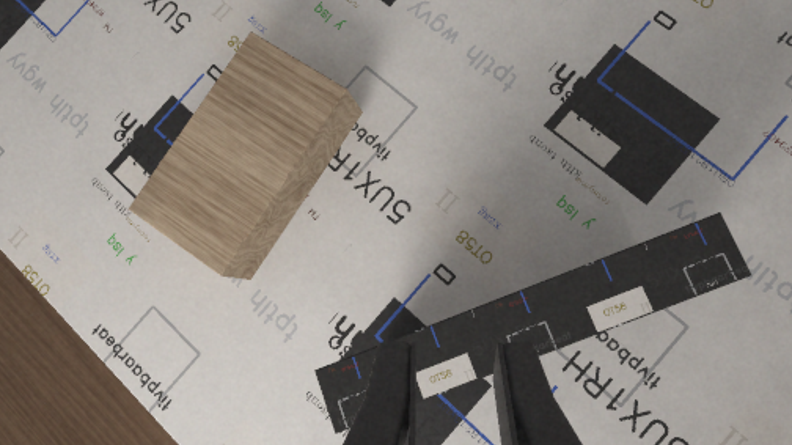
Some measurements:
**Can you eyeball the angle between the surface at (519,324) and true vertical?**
90 deg

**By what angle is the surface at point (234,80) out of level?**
0 deg

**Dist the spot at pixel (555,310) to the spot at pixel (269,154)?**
9 inches

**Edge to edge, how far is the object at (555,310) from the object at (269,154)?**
4 inches

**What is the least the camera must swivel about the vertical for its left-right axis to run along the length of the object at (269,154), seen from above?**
56 deg

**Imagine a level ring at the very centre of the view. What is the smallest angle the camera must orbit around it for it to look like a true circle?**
14 deg

